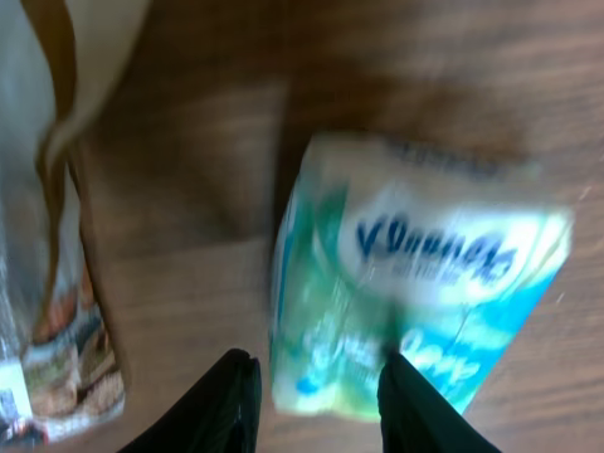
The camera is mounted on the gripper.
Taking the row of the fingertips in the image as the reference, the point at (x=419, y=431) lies below it.
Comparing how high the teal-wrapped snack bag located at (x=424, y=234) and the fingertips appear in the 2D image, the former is higher.
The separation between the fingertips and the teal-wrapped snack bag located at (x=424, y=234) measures 4.4 cm.
